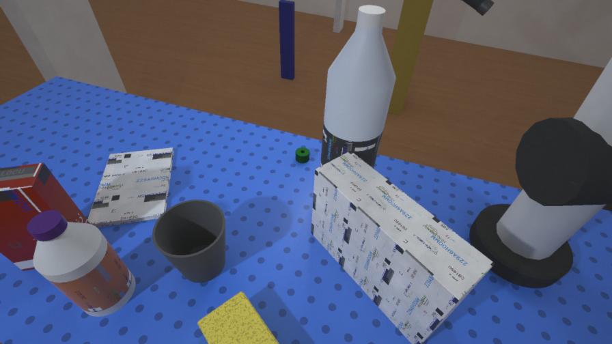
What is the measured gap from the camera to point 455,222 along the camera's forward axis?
0.535 meters

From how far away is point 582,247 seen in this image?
507 mm

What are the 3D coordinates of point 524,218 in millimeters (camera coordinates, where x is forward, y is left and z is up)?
(425, -292, -62)

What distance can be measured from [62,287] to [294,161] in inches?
15.86

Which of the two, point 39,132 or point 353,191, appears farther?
point 39,132

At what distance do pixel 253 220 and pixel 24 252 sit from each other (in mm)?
311

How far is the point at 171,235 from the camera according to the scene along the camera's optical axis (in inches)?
17.14

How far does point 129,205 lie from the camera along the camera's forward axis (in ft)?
1.740

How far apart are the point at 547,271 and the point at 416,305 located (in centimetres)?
22.5

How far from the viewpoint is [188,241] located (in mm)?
469

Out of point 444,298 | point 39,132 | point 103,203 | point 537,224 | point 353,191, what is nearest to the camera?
point 444,298

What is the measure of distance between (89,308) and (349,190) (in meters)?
0.353

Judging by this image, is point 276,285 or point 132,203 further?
point 132,203

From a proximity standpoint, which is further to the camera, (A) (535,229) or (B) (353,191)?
(A) (535,229)

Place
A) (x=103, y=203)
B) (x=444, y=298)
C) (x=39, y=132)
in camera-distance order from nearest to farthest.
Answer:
(x=444, y=298)
(x=103, y=203)
(x=39, y=132)

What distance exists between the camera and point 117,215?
20.31 inches

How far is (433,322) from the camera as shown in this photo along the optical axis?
13.41 inches

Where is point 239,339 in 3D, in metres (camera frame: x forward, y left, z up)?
(0.363, 0.076, -0.192)

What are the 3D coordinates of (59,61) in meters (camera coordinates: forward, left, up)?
(1.252, 0.975, 0.438)

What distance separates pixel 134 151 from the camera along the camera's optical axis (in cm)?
64.1

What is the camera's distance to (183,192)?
56.7cm

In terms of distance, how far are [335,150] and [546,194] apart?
10.26 inches

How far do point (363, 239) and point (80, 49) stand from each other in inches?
59.00
